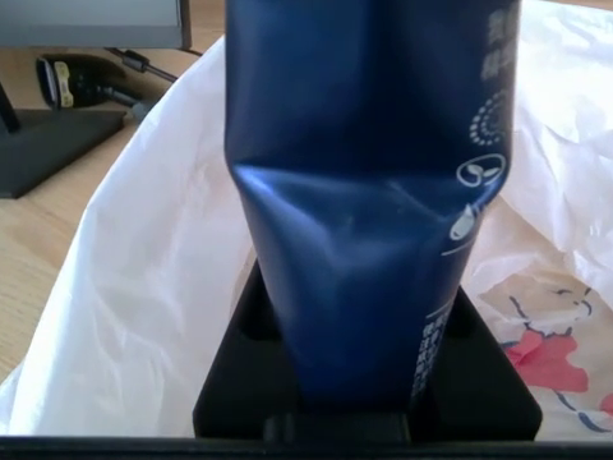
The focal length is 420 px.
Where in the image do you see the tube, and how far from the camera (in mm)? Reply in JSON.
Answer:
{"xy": [372, 192], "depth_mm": 52}

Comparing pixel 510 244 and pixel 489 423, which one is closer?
pixel 489 423

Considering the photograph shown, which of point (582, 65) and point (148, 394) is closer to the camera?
point (148, 394)

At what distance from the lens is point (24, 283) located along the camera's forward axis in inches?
10.04

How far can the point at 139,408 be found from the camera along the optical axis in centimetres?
12.3

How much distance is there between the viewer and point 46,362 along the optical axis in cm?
10.0

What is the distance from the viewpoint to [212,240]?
6.42 inches

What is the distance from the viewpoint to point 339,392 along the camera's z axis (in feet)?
0.219

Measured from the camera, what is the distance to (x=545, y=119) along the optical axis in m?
0.173

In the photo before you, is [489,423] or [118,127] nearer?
[489,423]

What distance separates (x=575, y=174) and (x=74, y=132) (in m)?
0.442

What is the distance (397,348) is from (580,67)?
0.513 ft

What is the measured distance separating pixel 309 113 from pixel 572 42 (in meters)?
0.160

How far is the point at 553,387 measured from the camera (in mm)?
182

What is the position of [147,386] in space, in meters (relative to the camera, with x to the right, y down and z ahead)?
(-0.048, 0.047, 0.128)

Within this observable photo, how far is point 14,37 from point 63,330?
0.354 metres

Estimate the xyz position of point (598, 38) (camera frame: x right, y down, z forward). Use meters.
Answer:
(0.109, -0.072, 0.155)

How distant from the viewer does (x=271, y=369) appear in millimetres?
73
